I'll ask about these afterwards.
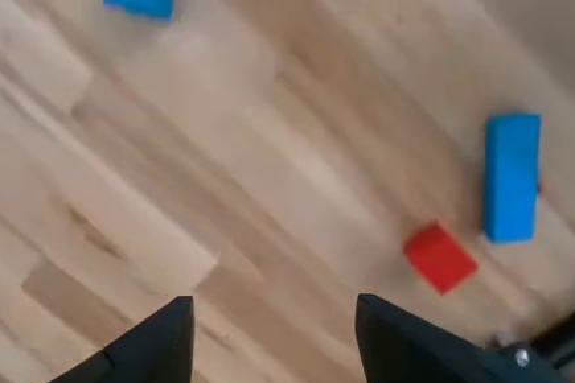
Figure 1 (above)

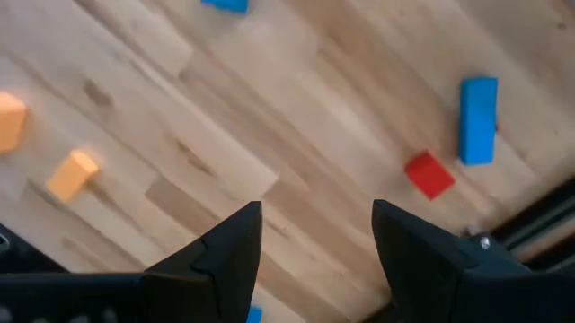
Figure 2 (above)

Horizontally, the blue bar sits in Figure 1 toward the right.
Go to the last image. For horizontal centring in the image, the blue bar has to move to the left.
